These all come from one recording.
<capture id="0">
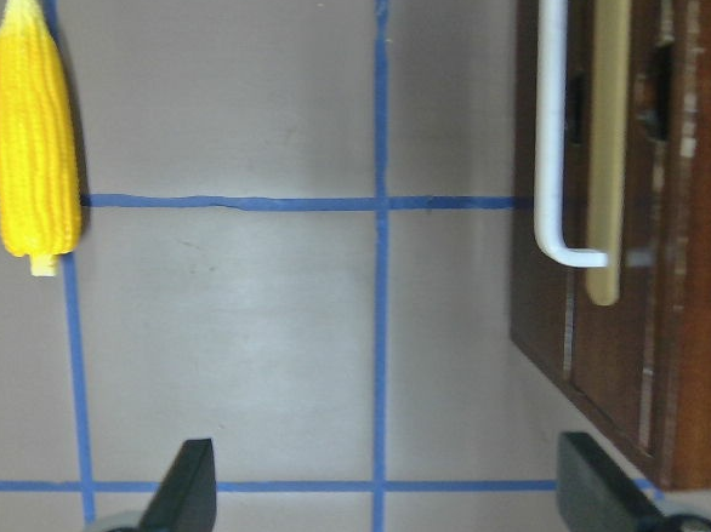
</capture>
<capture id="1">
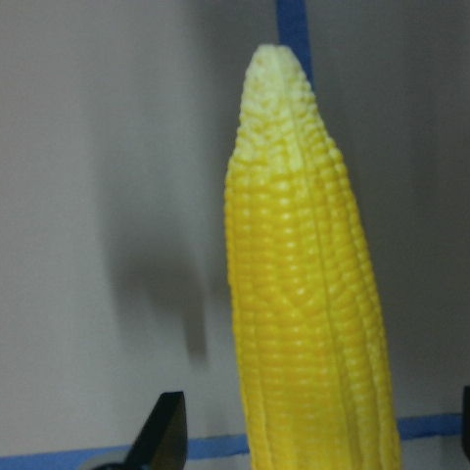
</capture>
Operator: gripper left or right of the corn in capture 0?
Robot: right
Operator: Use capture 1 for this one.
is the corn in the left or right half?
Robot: right
